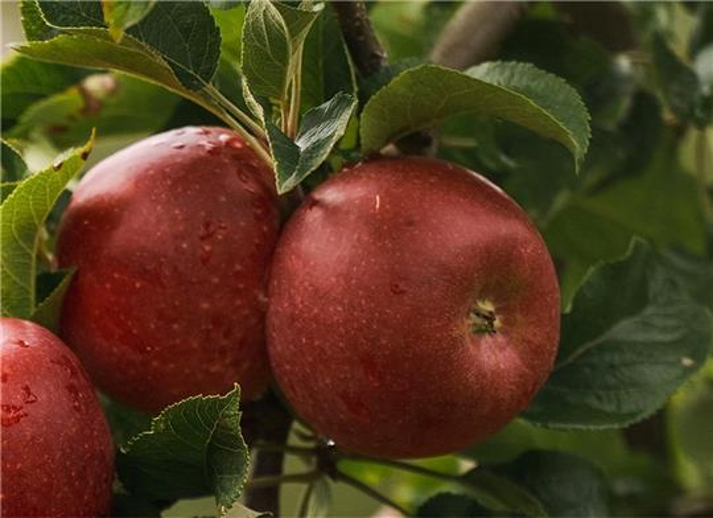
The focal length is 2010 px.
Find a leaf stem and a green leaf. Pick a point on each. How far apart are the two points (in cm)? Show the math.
Leaf stem: pixel (407, 468), depth ≈ 57.4 cm
Green leaf: pixel (477, 97), depth ≈ 50.2 cm
Gap in the image plane ≈ 10.2 cm
Depth gap = 57.4 − 50.2 = 7.2 cm
Total distance = √(gap in the image plane² + depth gap²) = √(10.2² + 7.2²) = 12.5 cm
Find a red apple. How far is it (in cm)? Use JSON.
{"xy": [409, 308], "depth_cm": 48.4}
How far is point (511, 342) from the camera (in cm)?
50.4
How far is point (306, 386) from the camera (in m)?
0.503
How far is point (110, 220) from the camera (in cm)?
52.2
